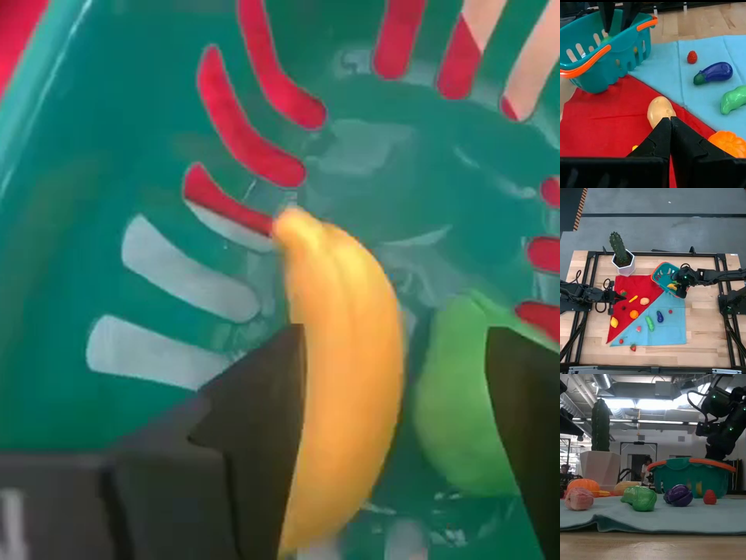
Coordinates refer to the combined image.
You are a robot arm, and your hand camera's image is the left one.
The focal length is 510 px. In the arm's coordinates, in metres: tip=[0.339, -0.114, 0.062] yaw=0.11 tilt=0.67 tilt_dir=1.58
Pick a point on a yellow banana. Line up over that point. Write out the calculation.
Yellow banana: at (339, 366)
Where the gripper would land: (378, 377)
Error right in the picture: about -0.010 m
Error up in the picture: about 0.002 m
Picture right, in the arm's axes = (cos(yaw), sin(yaw)) = (cos(0.11), sin(0.11)) = (0.994, 0.110)
Picture up, in the arm's axes = (-sin(yaw), cos(yaw)) = (-0.110, 0.994)
Move = error right * picture right + error up * picture up = -0.010 * (0.994, 0.110) + 0.002 * (-0.110, 0.994) = (-0.010, 0.001) m
Target = tip + move = (0.339, -0.114) + (-0.010, 0.001) = (0.329, -0.113) m
Distance to move = sqrt((-0.010)^2 + 0.001^2) = 0.010 m
Lined up already (within 0.02 m)? 0.010 < 0.02, so yes
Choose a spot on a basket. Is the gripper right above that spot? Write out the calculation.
Basket: at (36, 233)
Where the gripper would land: (378, 377)
Error right in the picture: about -0.067 m
Error up in the picture: about 0.020 m
Picture right, in the arm's axes = (cos(yaw), sin(yaw)) = (cos(0.11), sin(0.11)) = (0.994, 0.110)
Picture up, in the arm's axes = (-sin(yaw), cos(yaw)) = (-0.110, 0.994)
Move = error right * picture right + error up * picture up = -0.067 * (0.994, 0.110) + 0.020 * (-0.110, 0.994) = (-0.069, 0.013) m
Target = tip + move = (0.339, -0.114) + (-0.069, 0.013) = (0.270, -0.101) m
Distance to move = sqrt((-0.069)^2 + 0.013^2) = 0.070 m
Lined up (within 0.02 m)? 0.070 >= 0.02, so no
